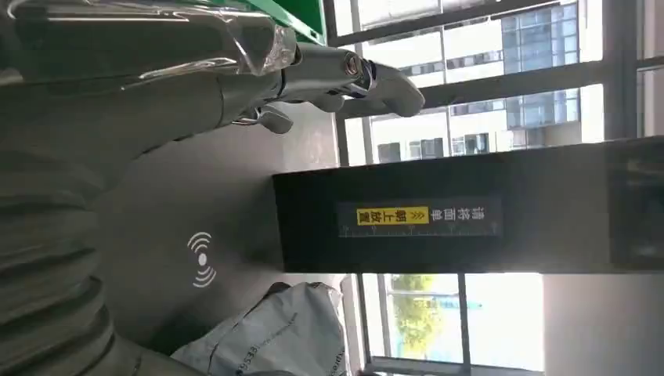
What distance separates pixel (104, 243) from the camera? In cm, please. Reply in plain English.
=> About 28.0 cm from the camera.
